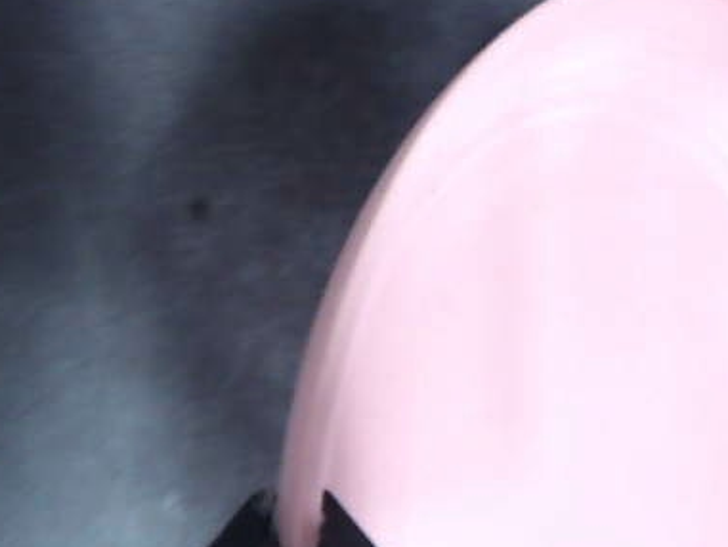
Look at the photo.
Which is farther from the spot the photo was taken from, pixel column 620, row 182 or pixel column 337, row 437? -> pixel column 620, row 182
What's the range from the camera to pixel column 709, row 370? -> roughly 8.7 inches
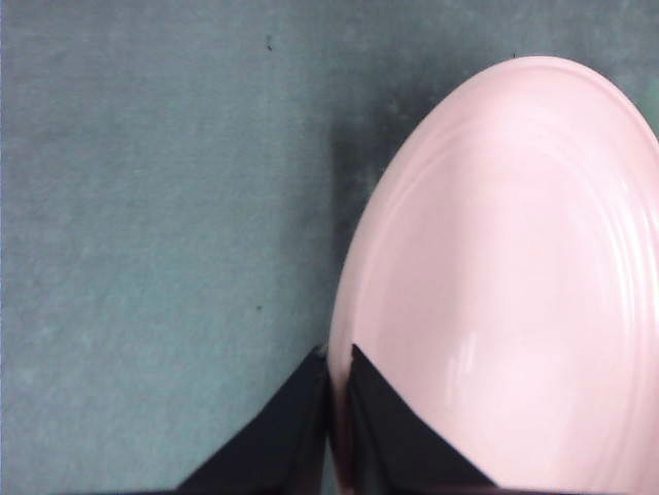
Which is farther from the spot the photo was taken from, pixel column 561, row 241 or pixel column 413, row 462? -> pixel column 561, row 241
What's the range from the camera to pixel column 65, row 257? -> roughly 15.9 inches
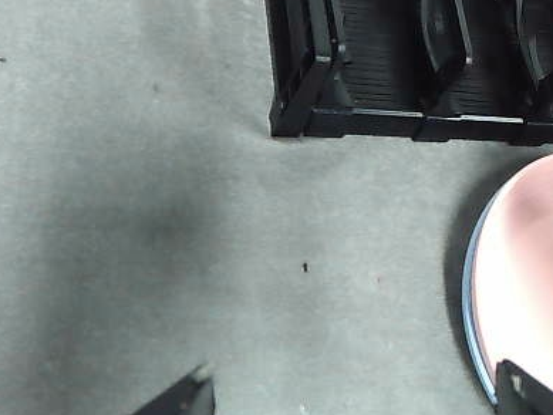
What's the range from the camera to pixel column 145, row 239? -> roughly 12.8 inches
